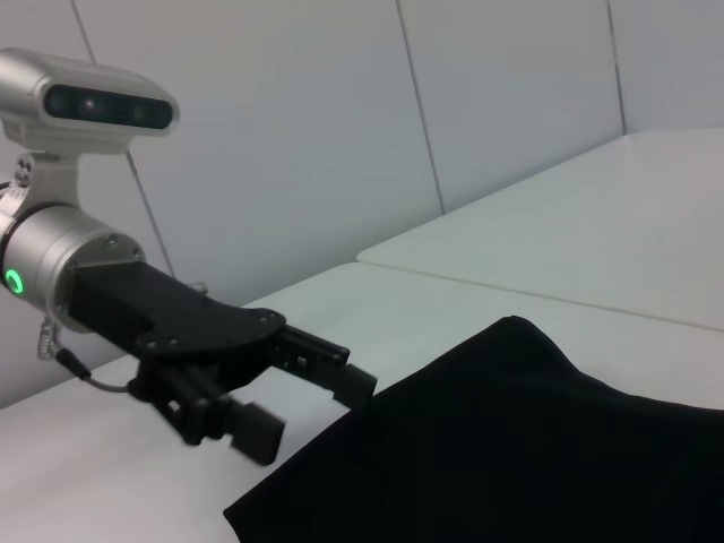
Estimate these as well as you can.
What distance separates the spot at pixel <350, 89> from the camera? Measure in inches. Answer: 35.7 inches.
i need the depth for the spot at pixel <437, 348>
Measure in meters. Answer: 0.564 meters.
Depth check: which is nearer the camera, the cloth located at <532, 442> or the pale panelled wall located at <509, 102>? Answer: The cloth.
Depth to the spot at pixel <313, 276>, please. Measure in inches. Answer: 35.9 inches.
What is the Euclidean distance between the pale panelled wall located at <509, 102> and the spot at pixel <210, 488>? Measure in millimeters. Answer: 795 millimeters.
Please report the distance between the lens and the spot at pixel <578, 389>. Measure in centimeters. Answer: 43.1 centimeters.
